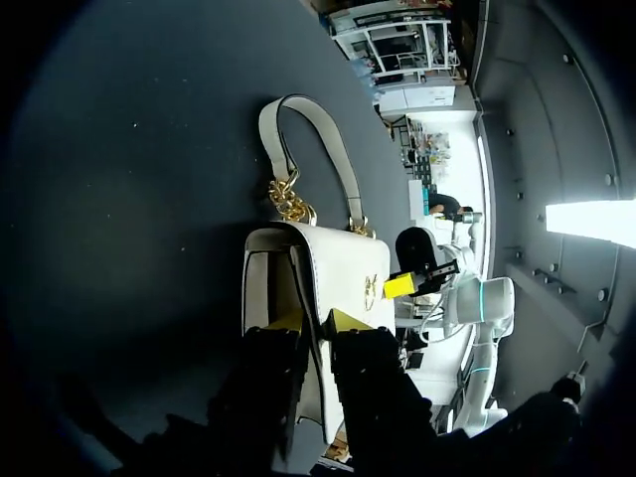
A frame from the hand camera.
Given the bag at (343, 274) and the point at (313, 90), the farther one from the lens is the point at (313, 90).
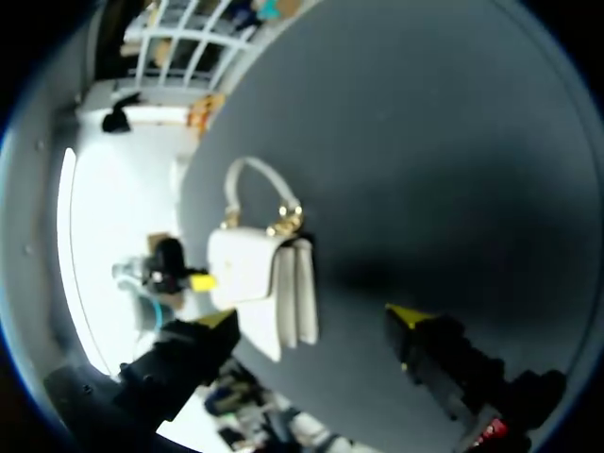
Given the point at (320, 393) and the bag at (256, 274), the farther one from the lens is the point at (320, 393).
